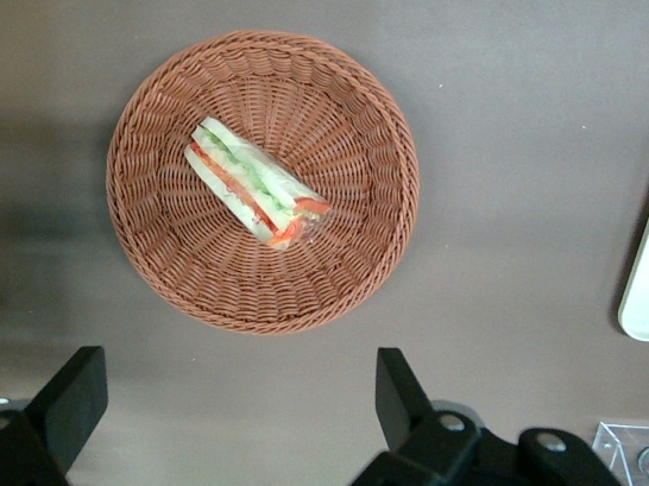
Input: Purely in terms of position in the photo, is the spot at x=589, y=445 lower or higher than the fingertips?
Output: In the photo, the spot at x=589, y=445 appears lower than the fingertips.
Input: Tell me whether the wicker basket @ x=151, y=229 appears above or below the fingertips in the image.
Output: In the image, the wicker basket @ x=151, y=229 is above the fingertips.
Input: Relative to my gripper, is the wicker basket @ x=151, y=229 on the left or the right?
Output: Confirmed: left.
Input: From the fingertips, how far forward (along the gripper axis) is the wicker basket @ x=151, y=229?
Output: 311 mm or so.
